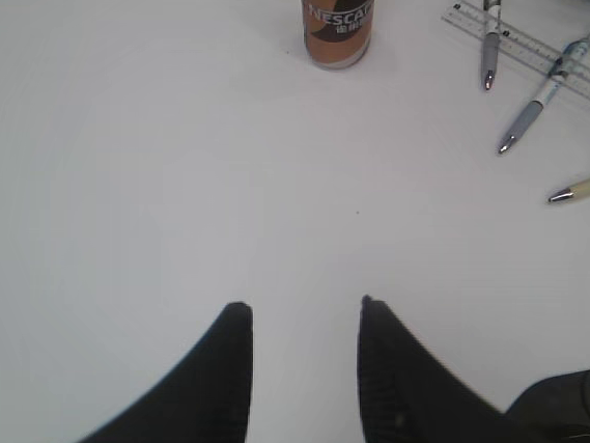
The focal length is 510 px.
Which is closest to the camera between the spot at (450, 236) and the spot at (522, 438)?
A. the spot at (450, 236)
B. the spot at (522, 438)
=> B. the spot at (522, 438)
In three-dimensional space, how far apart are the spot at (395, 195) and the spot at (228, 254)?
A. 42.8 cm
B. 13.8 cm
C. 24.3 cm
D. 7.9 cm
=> B. 13.8 cm
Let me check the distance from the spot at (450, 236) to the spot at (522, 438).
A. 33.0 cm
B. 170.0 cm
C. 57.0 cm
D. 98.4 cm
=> A. 33.0 cm
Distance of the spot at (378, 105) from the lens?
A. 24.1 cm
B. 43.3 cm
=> B. 43.3 cm
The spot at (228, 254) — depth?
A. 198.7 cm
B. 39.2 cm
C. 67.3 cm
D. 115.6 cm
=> B. 39.2 cm
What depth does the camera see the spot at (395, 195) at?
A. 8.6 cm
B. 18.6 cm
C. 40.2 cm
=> C. 40.2 cm
